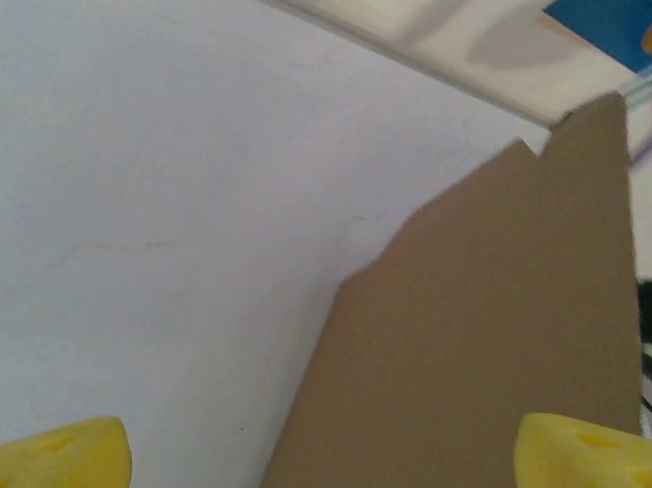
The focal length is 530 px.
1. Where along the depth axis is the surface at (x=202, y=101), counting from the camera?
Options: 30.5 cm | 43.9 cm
43.9 cm
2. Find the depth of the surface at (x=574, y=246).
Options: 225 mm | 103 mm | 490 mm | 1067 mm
225 mm
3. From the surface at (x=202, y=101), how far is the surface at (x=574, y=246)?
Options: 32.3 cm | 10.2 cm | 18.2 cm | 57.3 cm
32.3 cm
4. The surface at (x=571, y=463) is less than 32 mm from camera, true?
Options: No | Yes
No
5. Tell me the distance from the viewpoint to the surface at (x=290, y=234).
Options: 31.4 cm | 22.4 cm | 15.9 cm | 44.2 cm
44.2 cm
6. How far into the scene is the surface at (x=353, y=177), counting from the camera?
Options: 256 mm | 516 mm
516 mm
